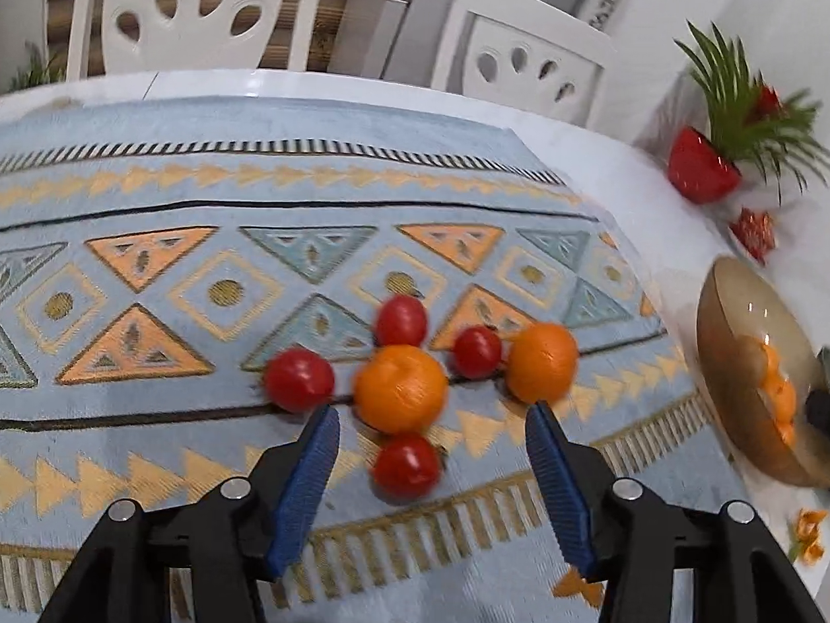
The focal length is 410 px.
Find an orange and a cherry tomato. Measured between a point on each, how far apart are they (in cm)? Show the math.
Orange: pixel (399, 392), depth ≈ 16.7 cm
Cherry tomato: pixel (300, 380), depth ≈ 16.3 cm
Offset across the image ≈ 4.2 cm
Depth offset = 16.7 - 16.3 = 0.4 cm
Straight-line distance = √(offset across the image² + depth offset²) = √(4.2² + 0.4²) = 4.2 cm
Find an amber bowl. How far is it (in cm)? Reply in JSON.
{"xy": [736, 305], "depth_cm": 37.4}
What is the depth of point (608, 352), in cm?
27.2
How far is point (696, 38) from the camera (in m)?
0.484
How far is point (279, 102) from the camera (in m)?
0.332
